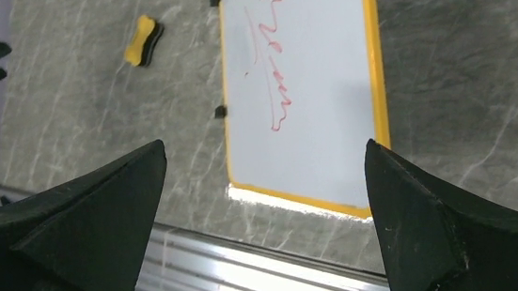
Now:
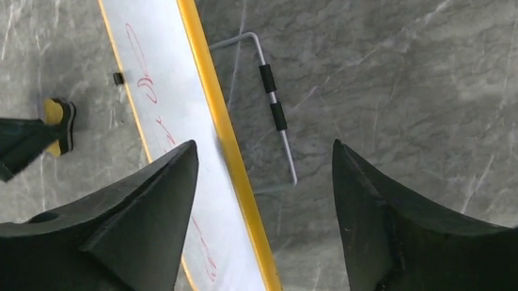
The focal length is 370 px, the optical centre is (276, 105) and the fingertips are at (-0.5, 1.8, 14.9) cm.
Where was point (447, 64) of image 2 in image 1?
[504, 7]
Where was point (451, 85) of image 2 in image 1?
[504, 25]
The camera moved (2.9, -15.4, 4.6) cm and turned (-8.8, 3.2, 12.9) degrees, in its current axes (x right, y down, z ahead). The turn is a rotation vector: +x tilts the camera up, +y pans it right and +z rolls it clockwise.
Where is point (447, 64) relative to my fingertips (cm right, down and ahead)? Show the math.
In image 1: (504, 7)
Lens distortion: small
Corrected for the turn = (504, 7) rotated by (8.8, -3.2, -12.9) degrees = (455, -101)
Shift in y = -101 - 64 = -165 px
Pixels from centre = -101 - 105 = -206 px
Depth = (focal length · move down - pixels from centre · move ahead) / shift = (370 · (-15.4) - (-206) · 4.6) / (-165) = (-5698 - (-947.6)) / (-165) = -4750.4 / (-165) = 28.8 cm
Right of the camera = (x - centre x) · depth / focal length = (447 - 276) · 28.8 / 370 = 13.3 cm
Down from the camera = (y - centre y) · depth / focal length = (64 - 105) · 28.8 / 370 = -3.2 cm
Offset = (right, down, depth) - fingertips = (13.3, -3.2, 28.8) - (-0.5, 1.8, 14.9) = (13.8, -5.0, 13.9) cm
Would closing now pinch that exact spot? no
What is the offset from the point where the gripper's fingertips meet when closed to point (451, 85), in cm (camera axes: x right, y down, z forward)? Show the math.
In image 1: (504, 25)
Lens distortion: small
Corrected for the turn = (504, 25) rotated by (8.8, -3.2, -12.9) degrees = (458, -82)
Shift in y = -82 - 85 = -167 px
Pixels from centre = -82 - 105 = -187 px
Depth = (focal length · move down - pixels from centre · move ahead) / shift = (370 · (-15.4) - (-187) · 4.6) / (-167) = (-5698 - (-860.2)) / (-167) = -4837.8 / (-167) = 29.0 cm
Right of the camera = (x - centre x) · depth / focal length = (451 - 276) · 29.0 / 370 = 13.7 cm
Down from the camera = (y - centre y) · depth / focal length = (85 - 105) · 29.0 / 370 = -1.6 cm
Offset = (right, down, depth) - fingertips = (13.7, -1.6, 29.0) - (-0.5, 1.8, 14.9) = (14.2, -3.4, 14.1) cm
Would closing now pinch that exact spot? no
